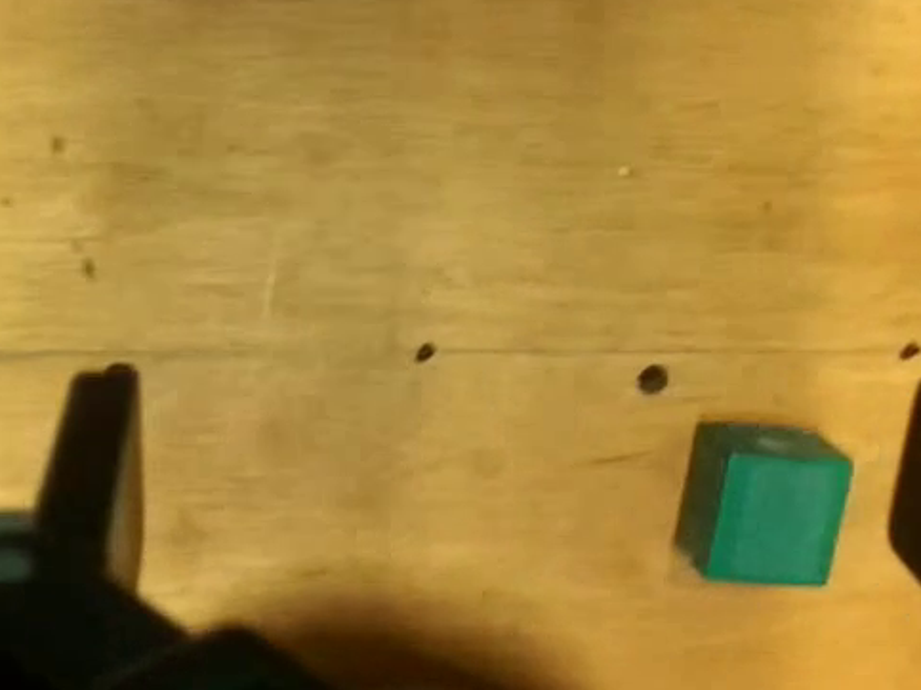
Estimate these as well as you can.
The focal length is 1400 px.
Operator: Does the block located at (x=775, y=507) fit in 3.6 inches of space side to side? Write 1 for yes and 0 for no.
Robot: 1
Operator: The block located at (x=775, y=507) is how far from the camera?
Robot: 402 millimetres
